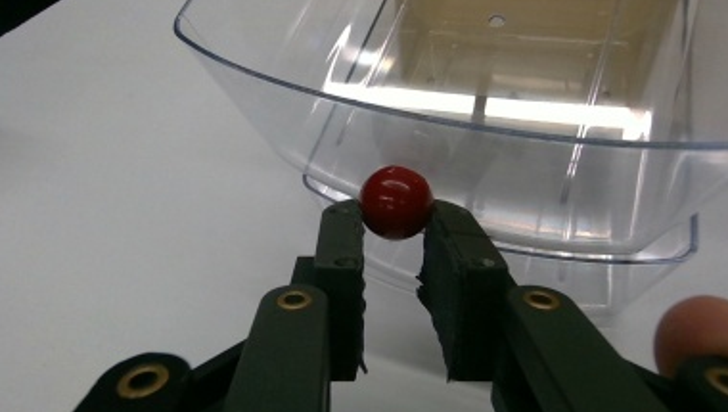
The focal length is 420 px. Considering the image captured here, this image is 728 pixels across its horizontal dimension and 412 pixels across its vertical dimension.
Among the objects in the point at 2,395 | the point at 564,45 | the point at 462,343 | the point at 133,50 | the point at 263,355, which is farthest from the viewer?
the point at 133,50

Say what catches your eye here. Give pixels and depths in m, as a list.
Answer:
- small red ball (395,202): 0.107 m

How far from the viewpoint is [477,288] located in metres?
0.078

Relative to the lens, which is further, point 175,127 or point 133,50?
point 133,50

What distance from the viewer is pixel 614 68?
253mm

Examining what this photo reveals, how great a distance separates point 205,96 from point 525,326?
11.84 inches

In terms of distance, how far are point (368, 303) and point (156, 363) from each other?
0.129m

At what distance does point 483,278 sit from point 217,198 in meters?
0.196

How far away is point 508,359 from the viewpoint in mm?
76

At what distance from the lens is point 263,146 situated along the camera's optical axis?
0.864ft

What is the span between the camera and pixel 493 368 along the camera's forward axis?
0.081 metres

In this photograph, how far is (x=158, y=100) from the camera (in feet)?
1.042

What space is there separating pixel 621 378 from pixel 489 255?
31 mm

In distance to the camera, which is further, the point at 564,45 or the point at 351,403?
the point at 564,45

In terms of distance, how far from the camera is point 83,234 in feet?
0.776

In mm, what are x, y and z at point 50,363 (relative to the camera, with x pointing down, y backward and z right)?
(72, -187, -144)

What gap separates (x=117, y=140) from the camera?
0.291m

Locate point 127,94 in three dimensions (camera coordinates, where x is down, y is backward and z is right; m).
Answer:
(-0.089, -0.330, -0.190)
